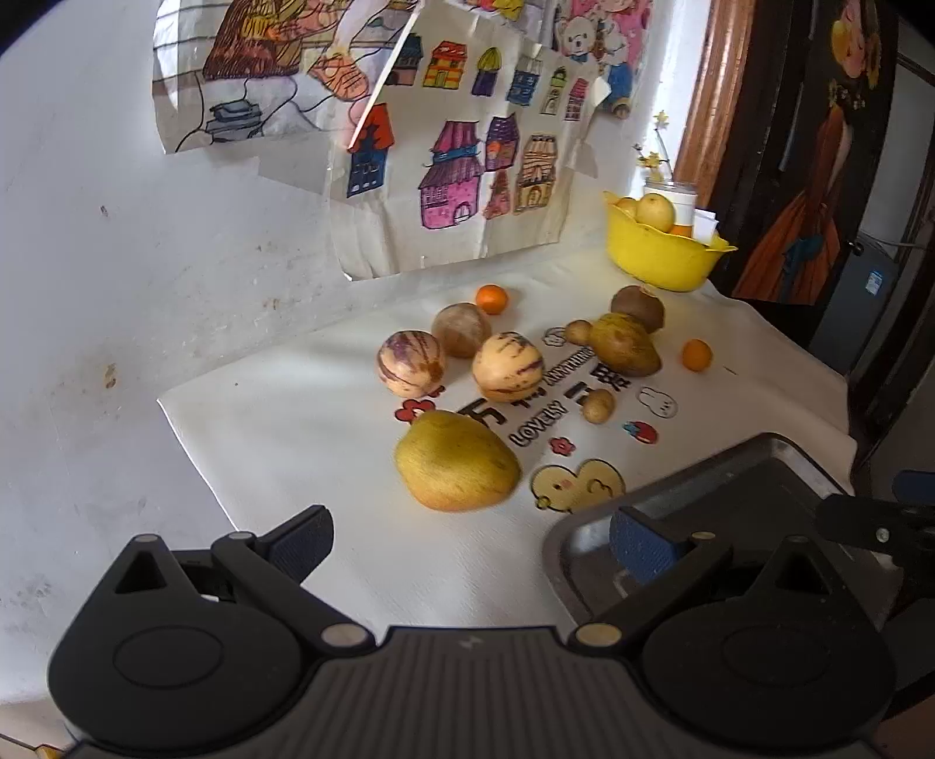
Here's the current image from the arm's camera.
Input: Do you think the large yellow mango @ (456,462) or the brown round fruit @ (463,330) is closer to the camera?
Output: the large yellow mango
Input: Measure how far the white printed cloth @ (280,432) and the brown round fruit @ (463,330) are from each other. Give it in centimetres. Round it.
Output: 17 centimetres
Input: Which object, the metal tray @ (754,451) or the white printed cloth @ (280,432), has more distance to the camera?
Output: the metal tray
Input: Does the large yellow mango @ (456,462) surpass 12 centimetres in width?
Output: no
